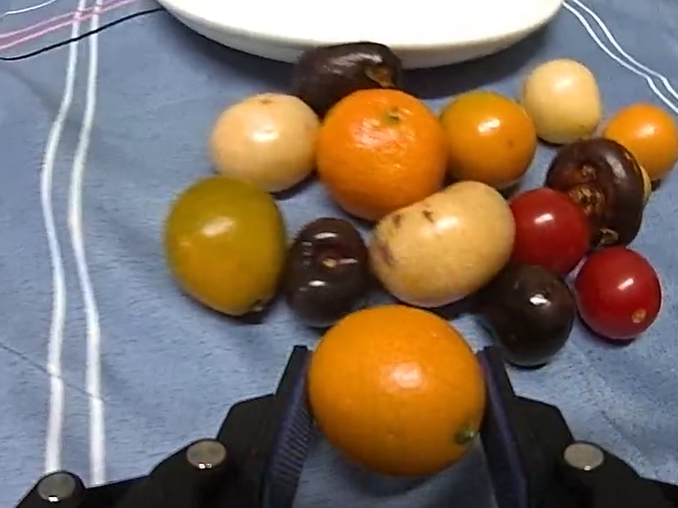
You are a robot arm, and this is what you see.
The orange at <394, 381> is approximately 3.7 cm in width.
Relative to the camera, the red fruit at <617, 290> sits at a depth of 15.1 cm.
